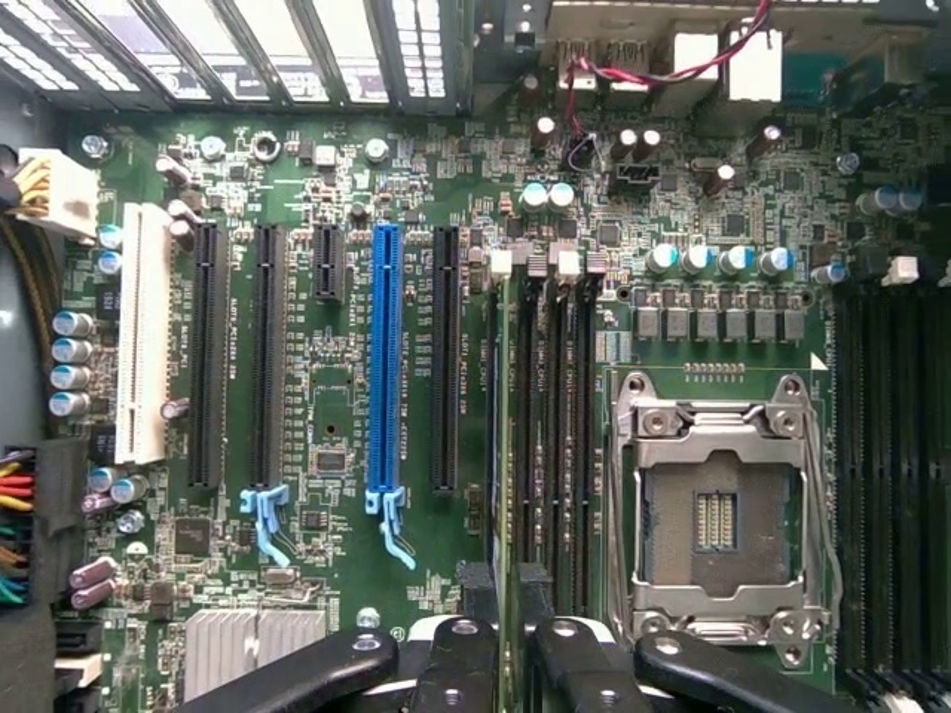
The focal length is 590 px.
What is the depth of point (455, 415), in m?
0.204
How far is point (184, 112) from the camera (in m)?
0.209
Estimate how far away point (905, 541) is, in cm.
20.4
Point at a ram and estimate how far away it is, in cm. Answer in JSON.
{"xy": [504, 446], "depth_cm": 18.0}
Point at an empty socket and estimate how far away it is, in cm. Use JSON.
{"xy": [724, 522], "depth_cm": 20.6}
